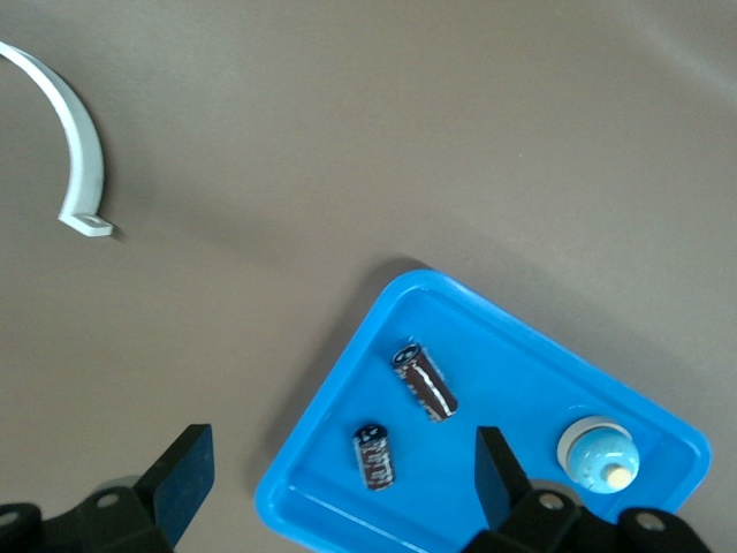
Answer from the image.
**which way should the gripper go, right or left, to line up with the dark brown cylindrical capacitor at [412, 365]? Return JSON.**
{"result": "right"}

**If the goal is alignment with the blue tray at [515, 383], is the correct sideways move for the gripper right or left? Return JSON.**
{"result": "right"}

